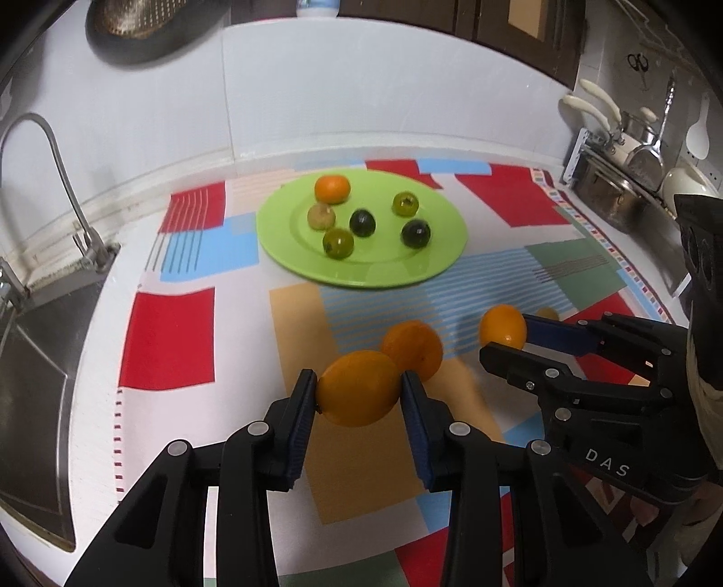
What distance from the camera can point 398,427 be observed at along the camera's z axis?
15.9cm

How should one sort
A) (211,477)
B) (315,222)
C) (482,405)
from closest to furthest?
(211,477)
(482,405)
(315,222)

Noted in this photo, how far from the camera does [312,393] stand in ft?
0.333

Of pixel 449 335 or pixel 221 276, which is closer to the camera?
pixel 449 335

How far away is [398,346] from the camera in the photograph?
0.160 metres

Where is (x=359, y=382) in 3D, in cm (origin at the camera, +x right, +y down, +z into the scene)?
(0.0, 2.8, 10.0)

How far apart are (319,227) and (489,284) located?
175 mm

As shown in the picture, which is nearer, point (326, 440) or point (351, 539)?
point (351, 539)

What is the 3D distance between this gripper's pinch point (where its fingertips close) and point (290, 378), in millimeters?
66

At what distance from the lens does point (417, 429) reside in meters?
0.082

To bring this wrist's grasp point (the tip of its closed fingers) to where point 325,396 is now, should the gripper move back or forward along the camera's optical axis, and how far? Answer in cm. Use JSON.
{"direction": "back", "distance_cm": 3.0}

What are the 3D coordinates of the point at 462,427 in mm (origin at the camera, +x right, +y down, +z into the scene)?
(32, 37, 75)

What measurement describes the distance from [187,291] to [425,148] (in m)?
0.394

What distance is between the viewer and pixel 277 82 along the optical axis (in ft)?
0.860

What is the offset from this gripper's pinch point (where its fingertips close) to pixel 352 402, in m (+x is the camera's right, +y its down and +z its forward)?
(-0.002, 0.001, -0.033)

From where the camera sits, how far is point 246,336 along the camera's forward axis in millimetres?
196

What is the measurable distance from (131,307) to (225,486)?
221mm

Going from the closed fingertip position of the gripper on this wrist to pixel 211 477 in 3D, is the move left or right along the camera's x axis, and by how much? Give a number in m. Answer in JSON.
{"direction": "left", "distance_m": 0.042}

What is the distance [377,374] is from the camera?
10.4cm

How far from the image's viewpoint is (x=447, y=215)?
0.946 feet

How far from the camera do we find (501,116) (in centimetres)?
37.1

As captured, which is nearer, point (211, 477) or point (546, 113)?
point (211, 477)

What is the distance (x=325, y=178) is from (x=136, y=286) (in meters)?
0.231

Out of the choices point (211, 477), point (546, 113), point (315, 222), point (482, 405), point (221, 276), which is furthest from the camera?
point (546, 113)

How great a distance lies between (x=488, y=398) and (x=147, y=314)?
0.914 ft

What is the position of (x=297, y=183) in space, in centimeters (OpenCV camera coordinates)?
(-7.5, -15.0, 31.1)

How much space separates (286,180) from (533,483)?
38.9 centimetres
